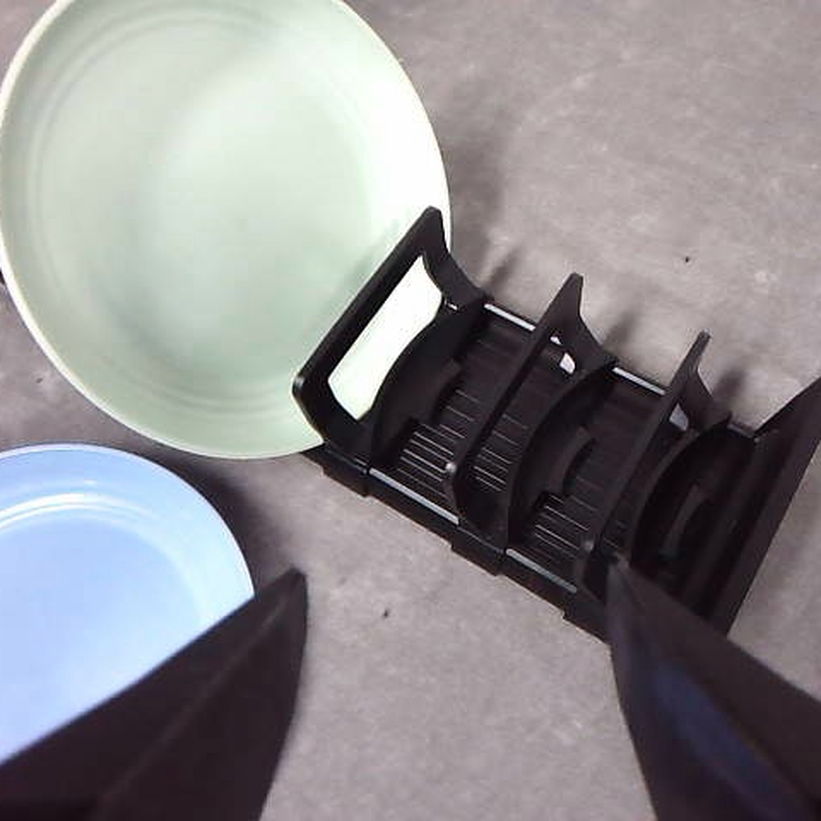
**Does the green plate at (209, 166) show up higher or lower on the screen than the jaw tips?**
Higher.

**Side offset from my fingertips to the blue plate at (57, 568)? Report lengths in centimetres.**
Left by 17.6 centimetres.

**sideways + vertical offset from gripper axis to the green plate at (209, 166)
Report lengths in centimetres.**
Left by 10.3 centimetres, up by 4.9 centimetres.

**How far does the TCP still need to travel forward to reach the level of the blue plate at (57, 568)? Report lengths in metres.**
0.190 metres.

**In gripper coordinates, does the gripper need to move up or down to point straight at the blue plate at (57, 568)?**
Down.

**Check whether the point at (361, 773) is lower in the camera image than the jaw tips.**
Yes.

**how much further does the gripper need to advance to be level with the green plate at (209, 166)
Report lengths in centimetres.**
23.6 centimetres.

